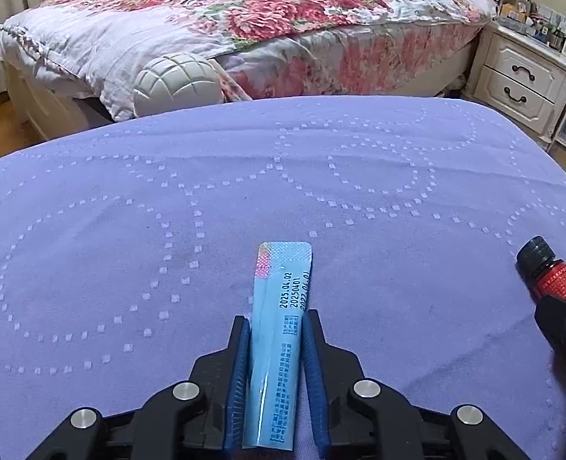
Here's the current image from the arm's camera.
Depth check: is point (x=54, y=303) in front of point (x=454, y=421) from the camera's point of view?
No.
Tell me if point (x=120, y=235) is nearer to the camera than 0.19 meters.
Yes.
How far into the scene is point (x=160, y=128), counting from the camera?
0.214 meters.
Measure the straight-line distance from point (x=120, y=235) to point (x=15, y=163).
0.140 meters.
